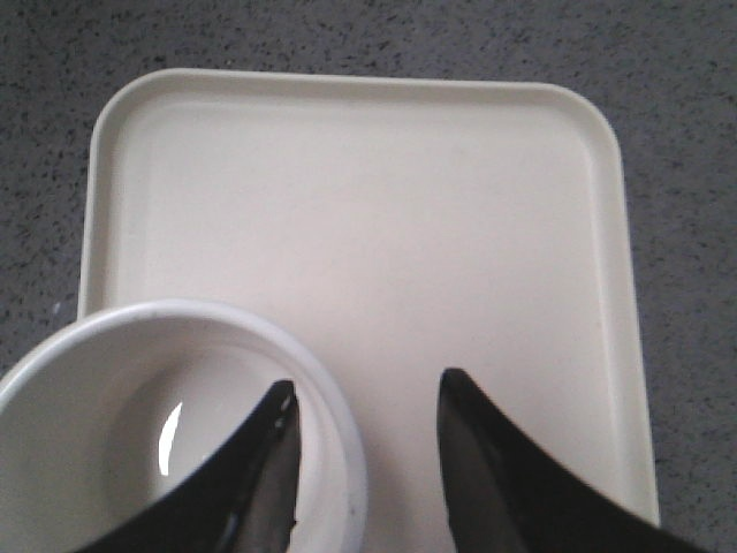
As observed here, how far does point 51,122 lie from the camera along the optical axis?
9.36 inches

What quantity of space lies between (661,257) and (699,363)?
0.163 feet

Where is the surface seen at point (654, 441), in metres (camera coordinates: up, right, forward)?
(-0.077, 0.124, 0.246)

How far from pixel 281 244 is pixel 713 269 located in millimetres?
199

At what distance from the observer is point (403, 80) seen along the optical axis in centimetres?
24.9

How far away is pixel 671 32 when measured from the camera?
0.287m

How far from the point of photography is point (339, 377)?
0.230m

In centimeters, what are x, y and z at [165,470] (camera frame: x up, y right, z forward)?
(-7.7, -7.4, 21.1)

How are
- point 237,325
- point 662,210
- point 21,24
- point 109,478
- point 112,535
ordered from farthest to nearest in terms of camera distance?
point 662,210
point 21,24
point 109,478
point 237,325
point 112,535

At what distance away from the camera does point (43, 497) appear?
161mm

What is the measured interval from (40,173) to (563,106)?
22.7 centimetres

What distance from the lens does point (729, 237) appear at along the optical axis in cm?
27.0

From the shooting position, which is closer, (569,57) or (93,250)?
(93,250)

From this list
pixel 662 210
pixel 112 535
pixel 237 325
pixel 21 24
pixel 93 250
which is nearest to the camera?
pixel 112 535

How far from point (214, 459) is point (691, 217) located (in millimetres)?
260

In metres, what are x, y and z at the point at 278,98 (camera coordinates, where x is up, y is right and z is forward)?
(0.072, -0.038, 0.247)

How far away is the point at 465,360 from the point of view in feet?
0.784

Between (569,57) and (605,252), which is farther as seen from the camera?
(569,57)

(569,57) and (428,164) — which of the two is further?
(569,57)

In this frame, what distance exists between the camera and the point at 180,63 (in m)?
0.250

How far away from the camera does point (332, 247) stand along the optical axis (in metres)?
0.241

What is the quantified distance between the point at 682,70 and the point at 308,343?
0.227 m

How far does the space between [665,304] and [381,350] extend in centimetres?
13.2
